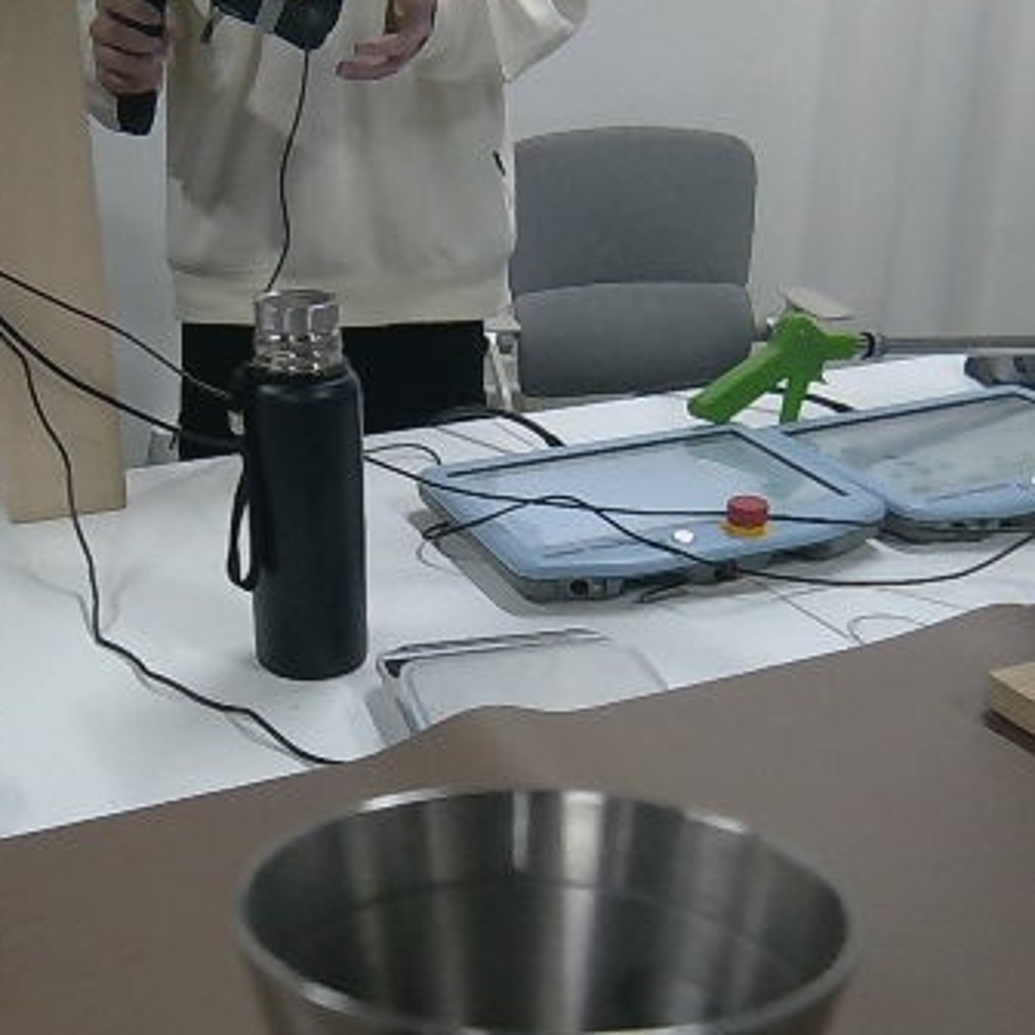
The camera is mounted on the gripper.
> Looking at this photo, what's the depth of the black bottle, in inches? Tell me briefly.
It's 31.5 inches away.
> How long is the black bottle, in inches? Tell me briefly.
Approximately 9.1 inches.
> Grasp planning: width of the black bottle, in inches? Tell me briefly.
It's about 2.7 inches across.
